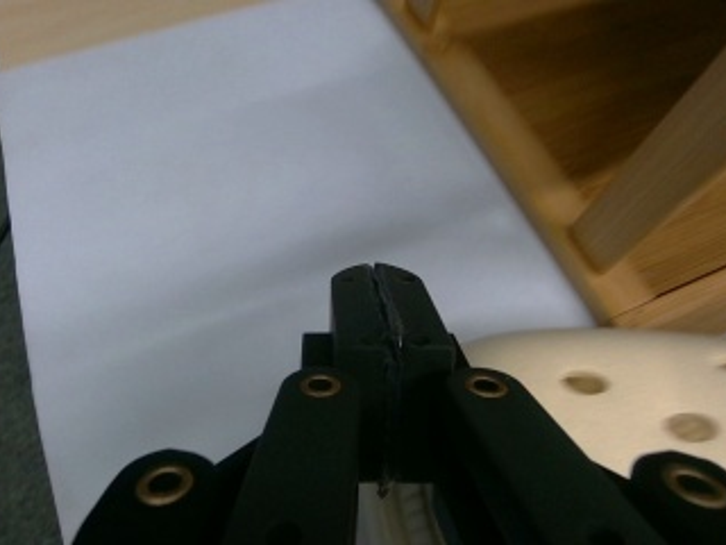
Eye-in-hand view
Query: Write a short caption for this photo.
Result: Black gripper above a white sheet
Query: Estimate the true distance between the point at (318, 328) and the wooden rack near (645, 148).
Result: ~0.117 m
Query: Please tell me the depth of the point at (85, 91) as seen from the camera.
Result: ~0.219 m
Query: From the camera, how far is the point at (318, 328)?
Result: ~0.179 m
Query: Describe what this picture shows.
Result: A closed black gripper points over a plain white sheet, with a wooden structure at the upper right and a cream-coloured object with round holes at the lower right.
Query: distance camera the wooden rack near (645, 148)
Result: ~0.149 m
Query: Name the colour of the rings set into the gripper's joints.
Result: The rings are a brassy gold colour.
